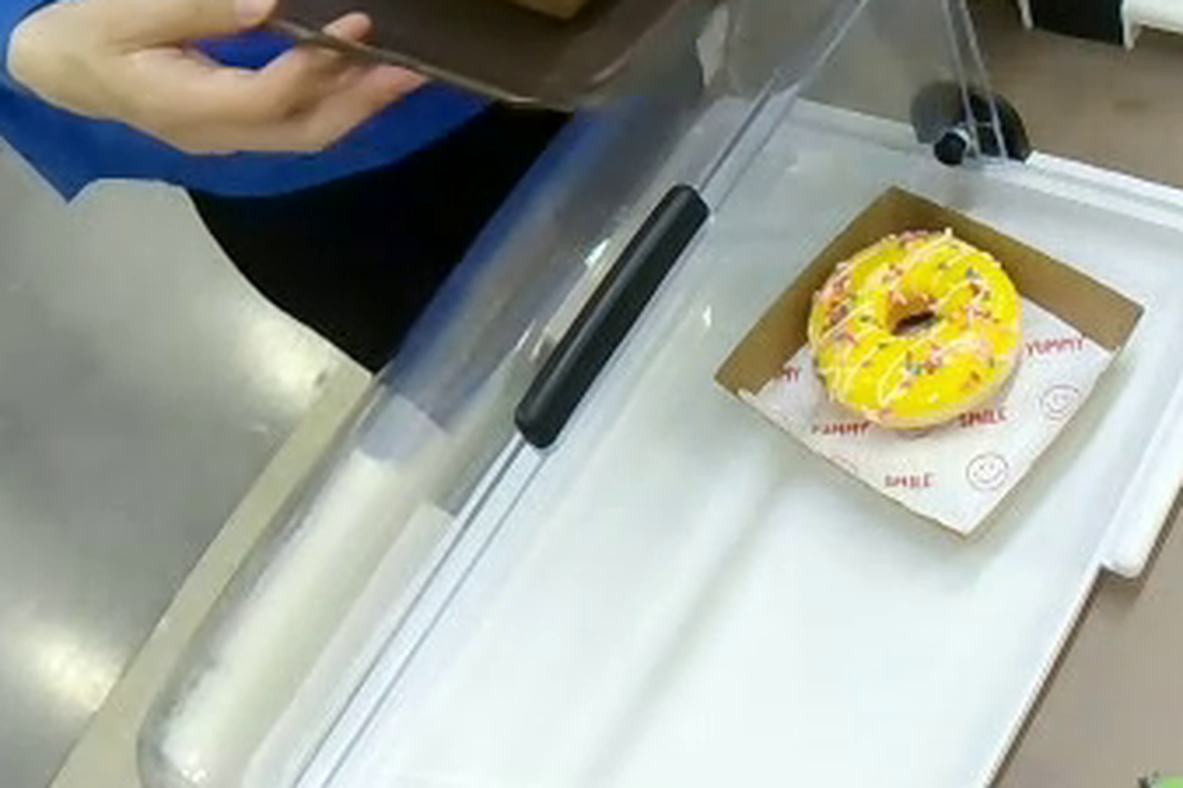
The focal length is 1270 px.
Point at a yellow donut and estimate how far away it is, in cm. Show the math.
Pixel: (918, 323)
Edge pixels: (810, 329), (1016, 329)
Size in the image = 1016 - 810 = 206 px
Real size ≈ 9.0 cm
Distance from the camera = focal length × real size / size in the image = 1270 × 9.0 / 206 = 55.5 cm
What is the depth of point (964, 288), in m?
0.539
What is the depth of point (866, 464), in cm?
52.7
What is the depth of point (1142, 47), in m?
0.622
